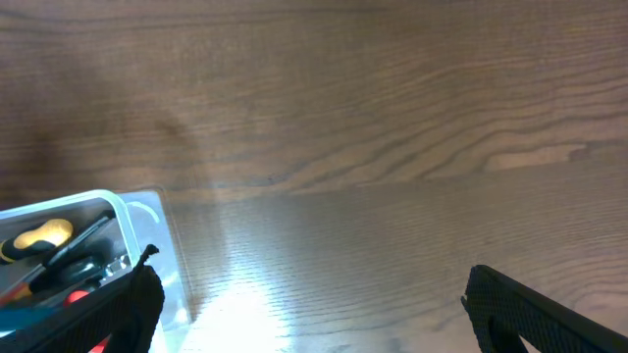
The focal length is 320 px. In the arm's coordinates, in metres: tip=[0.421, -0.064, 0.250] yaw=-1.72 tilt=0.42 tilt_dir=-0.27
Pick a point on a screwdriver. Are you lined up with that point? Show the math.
Screwdriver: pixel (37, 240)
Spot straight below the gripper: (300, 203)
Error right in the picture ≈ -0.262 m
Error up in the picture ≈ -0.034 m
Picture right, in the arm's axes = (cos(yaw), sin(yaw)) = (cos(-1.72), sin(-1.72)) = (-0.149, -0.989)
Picture up, in the arm's axes = (-sin(yaw), cos(yaw)) = (0.989, -0.149)
Move = error right * picture right + error up * picture up = -0.262 * (-0.149, -0.989) + (-0.034) * (0.989, -0.149) = (0.005, 0.264) m
Target = tip + move = (0.421, -0.064) + (0.005, 0.264) = (0.426, 0.200) m
Length of the move = sqrt(0.005^2 + 0.264^2) = 0.264 m
Lined up (within 0.02 m)? 0.264 >= 0.02, so no
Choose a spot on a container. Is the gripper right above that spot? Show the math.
Container: pixel (138, 229)
Spot straight below the gripper: (300, 203)
Error right in the picture ≈ -0.179 m
Error up in the picture ≈ -0.030 m
Picture right, in the arm's axes = (cos(yaw), sin(yaw)) = (cos(-1.72), sin(-1.72)) = (-0.149, -0.989)
Picture up, in the arm's axes = (-sin(yaw), cos(yaw)) = (0.989, -0.149)
Move = error right * picture right + error up * picture up = -0.179 * (-0.149, -0.989) + (-0.030) * (0.989, -0.149) = (-0.003, 0.182) m
Target = tip + move = (0.421, -0.064) + (-0.003, 0.182) = (0.418, 0.118) m
Length of the move = sqrt((-0.003)^2 + 0.182^2) = 0.182 m
Lined up (within 0.02 m)? 0.182 >= 0.02, so no
